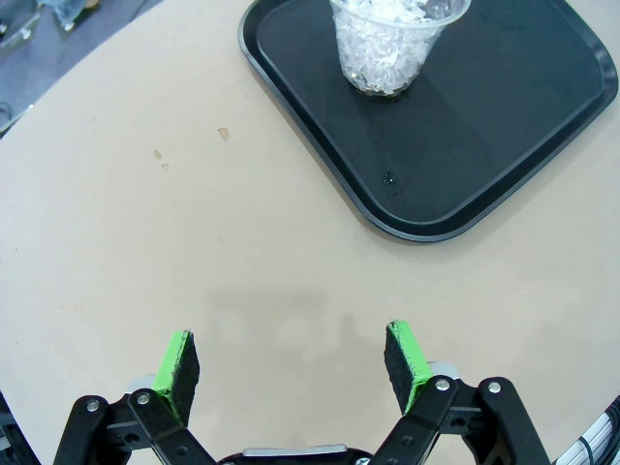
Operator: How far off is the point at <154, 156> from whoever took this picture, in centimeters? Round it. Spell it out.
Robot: Twenty-seven centimetres.
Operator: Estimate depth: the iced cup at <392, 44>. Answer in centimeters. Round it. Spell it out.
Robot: Eighteen centimetres.
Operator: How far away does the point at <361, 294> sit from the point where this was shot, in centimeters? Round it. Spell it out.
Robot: Twenty-four centimetres.
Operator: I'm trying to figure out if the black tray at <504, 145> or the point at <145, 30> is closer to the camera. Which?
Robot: The black tray at <504, 145>.
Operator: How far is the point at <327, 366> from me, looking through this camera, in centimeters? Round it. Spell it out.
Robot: Twenty-four centimetres.
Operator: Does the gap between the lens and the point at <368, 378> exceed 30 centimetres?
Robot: No.
